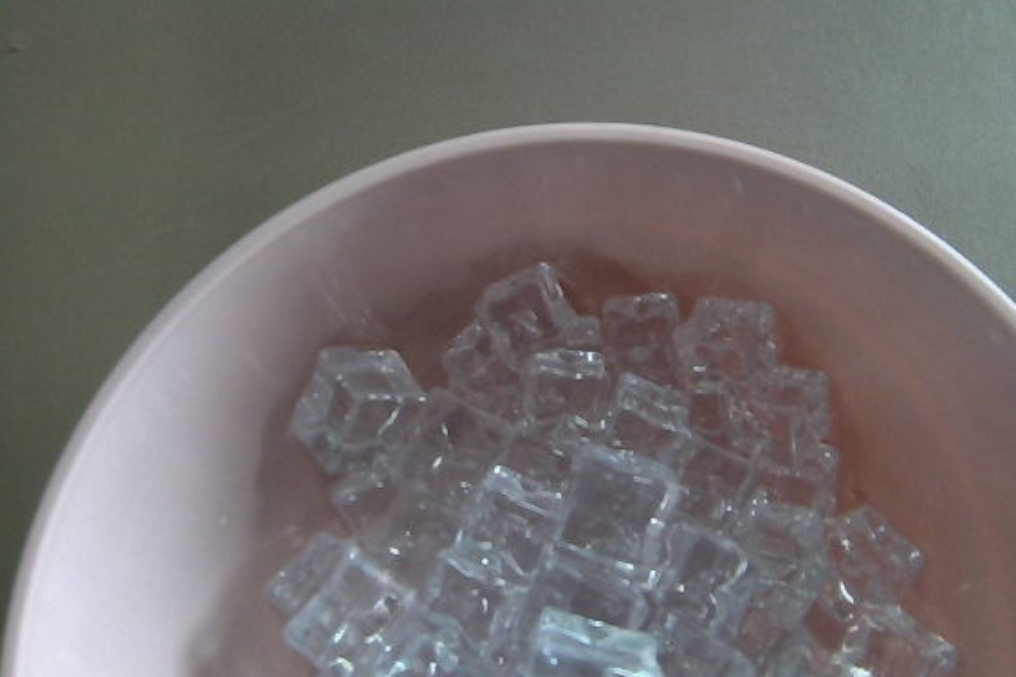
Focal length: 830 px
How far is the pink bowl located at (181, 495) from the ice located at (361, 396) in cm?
4.5 cm
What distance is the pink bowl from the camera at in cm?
17.9 cm
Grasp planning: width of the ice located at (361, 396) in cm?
2.6 cm
